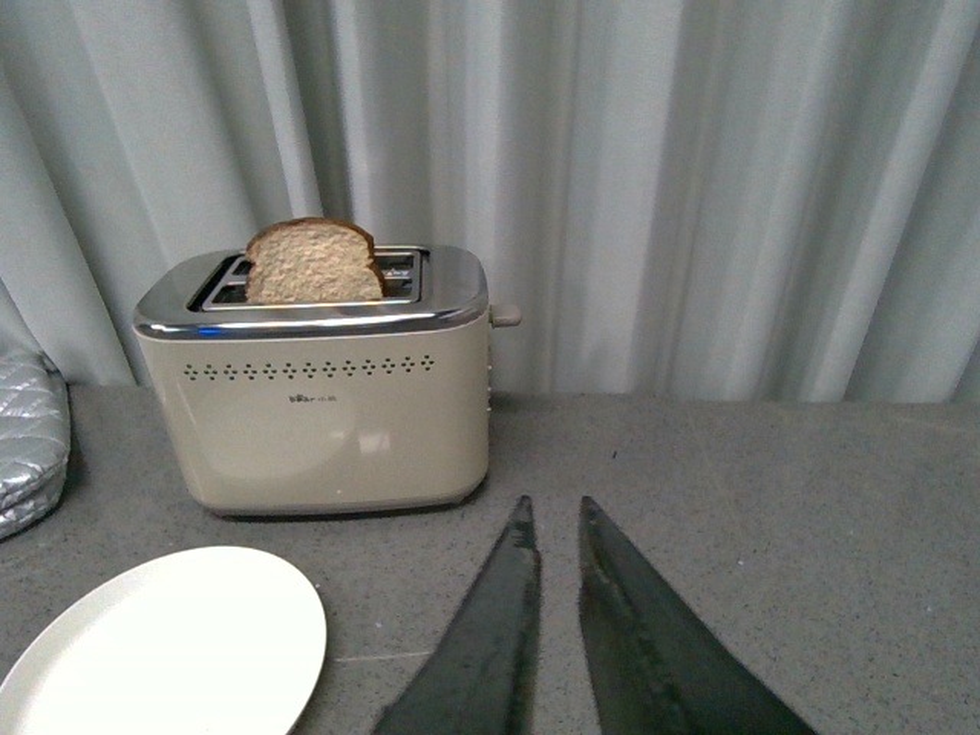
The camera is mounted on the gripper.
Operator: How close are the fingertips to the light brown wholewheat bread slice, distance-wise? Roughly is fine.
Robot: 380 mm
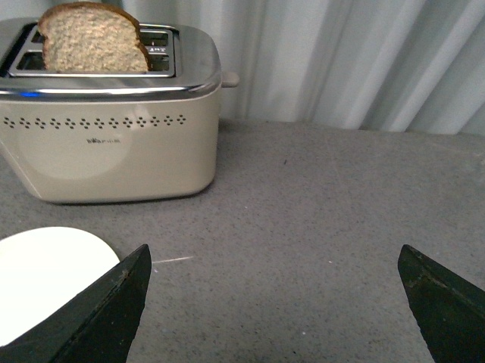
Operator: How close are the fingertips to the light brown wholewheat bread slice, distance-wise? Roughly is fine.
Robot: 295 mm
